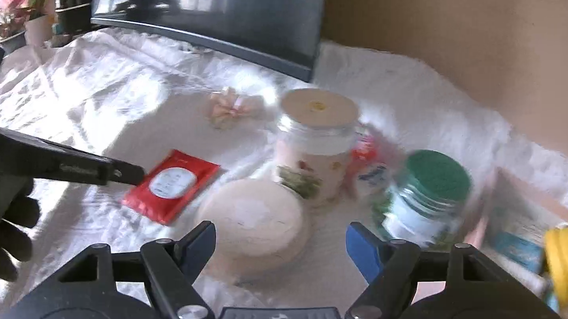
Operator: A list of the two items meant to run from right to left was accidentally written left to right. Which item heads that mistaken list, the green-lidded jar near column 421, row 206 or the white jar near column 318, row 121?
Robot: the white jar
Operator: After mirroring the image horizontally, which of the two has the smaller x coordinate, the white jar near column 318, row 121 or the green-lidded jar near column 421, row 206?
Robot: the green-lidded jar
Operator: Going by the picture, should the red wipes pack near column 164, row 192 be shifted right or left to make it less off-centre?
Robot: right
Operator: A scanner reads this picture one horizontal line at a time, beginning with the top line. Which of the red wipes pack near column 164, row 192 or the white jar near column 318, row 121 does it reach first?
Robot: the white jar
